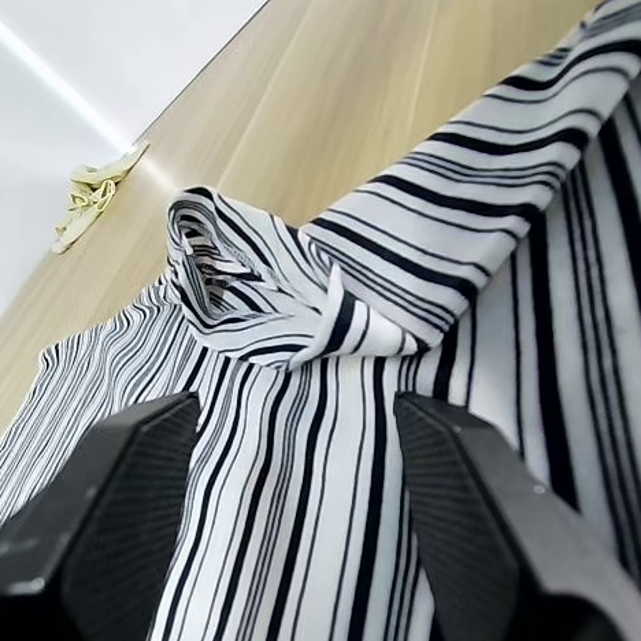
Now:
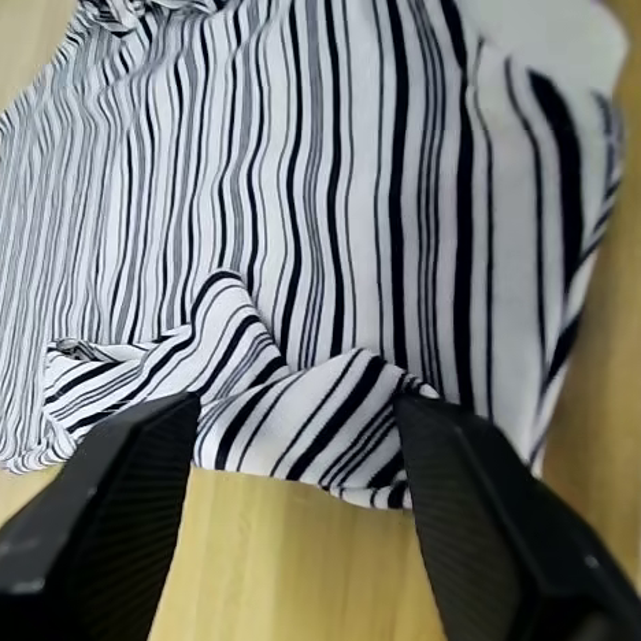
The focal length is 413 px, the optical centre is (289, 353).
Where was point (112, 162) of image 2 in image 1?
hidden
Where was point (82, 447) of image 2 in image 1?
on the gripper
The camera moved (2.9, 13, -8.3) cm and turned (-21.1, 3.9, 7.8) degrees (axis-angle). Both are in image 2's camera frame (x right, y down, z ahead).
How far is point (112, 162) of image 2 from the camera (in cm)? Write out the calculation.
Same point in image 1: hidden, so can't triangulate
Depth by eye ≈ 24.3 cm
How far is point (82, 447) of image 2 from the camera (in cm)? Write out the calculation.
Same point in image 1: it moves with the camera, so can't triangulate
Depth by eye ≈ 6.8 cm
